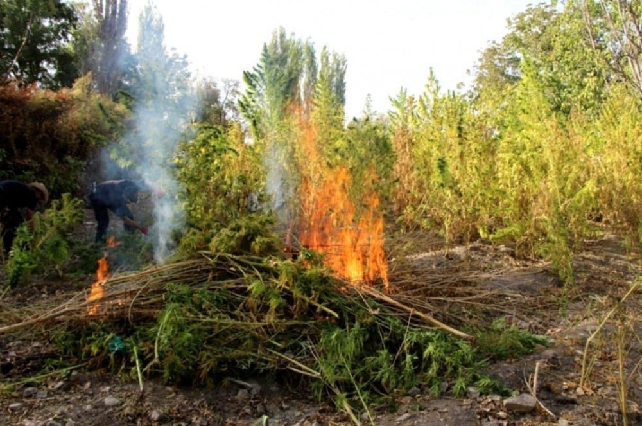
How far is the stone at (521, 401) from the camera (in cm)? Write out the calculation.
Opposite edges: (502, 402), (536, 402)
True size ≈ 17.7 cm
Size in the image = 536 - 502 = 34 px
Focal length ≈ 490 px
Distance from the camera = focal length * true size / size in the image = 490 * 17.7 / 34 = 255.1 cm
